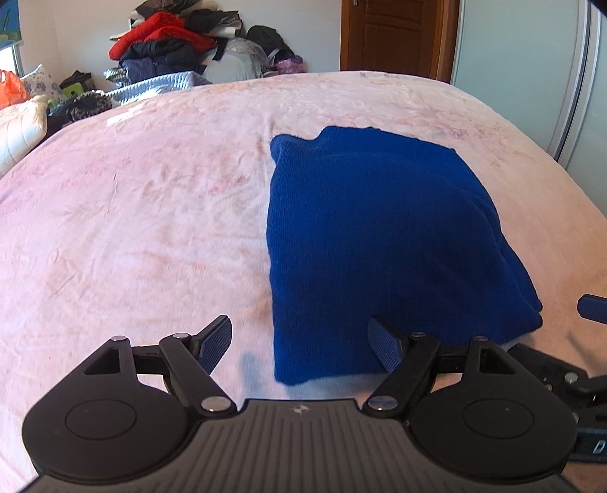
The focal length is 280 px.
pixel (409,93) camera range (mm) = 529
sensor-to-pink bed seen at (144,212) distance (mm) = 276
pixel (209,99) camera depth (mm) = 533
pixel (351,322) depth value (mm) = 157
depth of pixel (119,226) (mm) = 262
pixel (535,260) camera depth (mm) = 213
